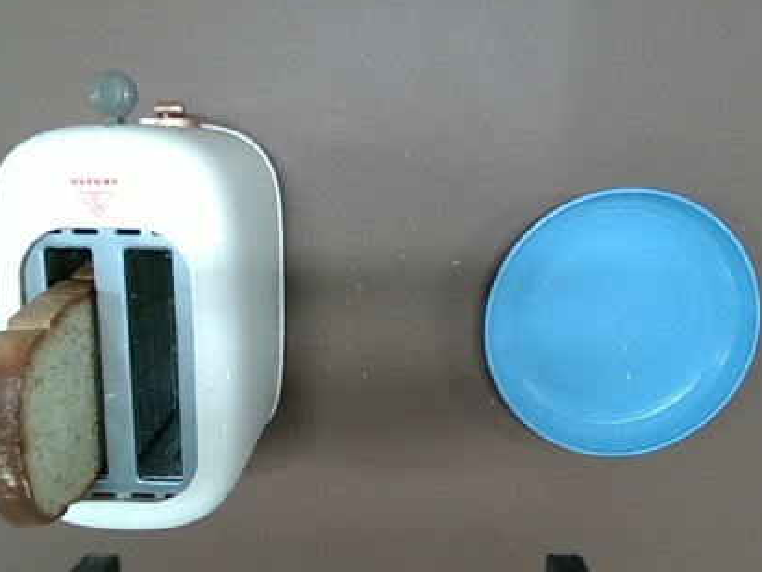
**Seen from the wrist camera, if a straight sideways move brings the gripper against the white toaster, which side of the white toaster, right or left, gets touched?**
right

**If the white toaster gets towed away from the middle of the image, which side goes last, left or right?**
right

